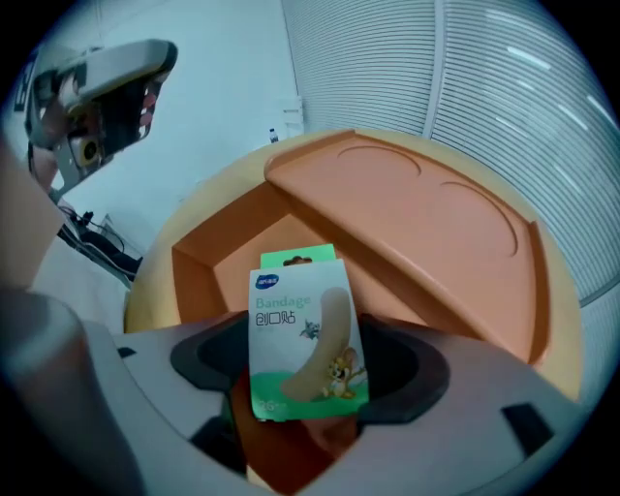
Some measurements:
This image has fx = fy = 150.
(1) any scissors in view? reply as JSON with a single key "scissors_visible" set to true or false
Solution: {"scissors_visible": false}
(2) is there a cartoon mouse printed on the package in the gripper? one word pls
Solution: Yes
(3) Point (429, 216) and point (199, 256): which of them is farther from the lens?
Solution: point (199, 256)
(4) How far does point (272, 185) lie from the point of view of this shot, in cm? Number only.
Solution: 14.0
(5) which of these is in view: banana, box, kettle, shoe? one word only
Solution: box
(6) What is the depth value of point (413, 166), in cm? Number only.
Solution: 11.8
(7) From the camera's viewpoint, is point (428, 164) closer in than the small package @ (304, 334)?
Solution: no
